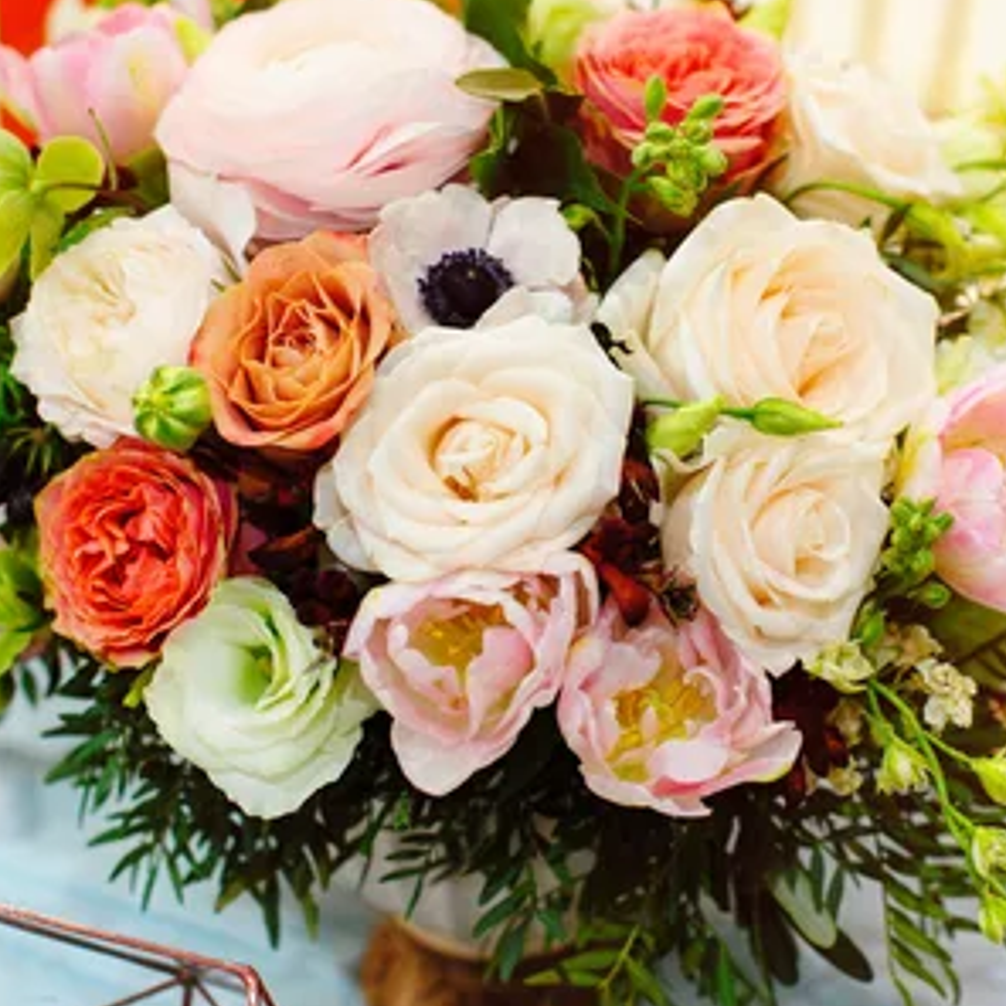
What distance separates the floral centerpiece arrangement near (528, 463) from the camera? Roughly is fine. Spell it out.
seventy-seven centimetres
Depth estimate for the pink peony near (327, 110), please. Roughly is fine. Spell it out.
eighty-one centimetres
What depth would a depth sensor at the camera report for the point at (450, 525)? Roughly is fine. Spell it out.
seventy-eight centimetres
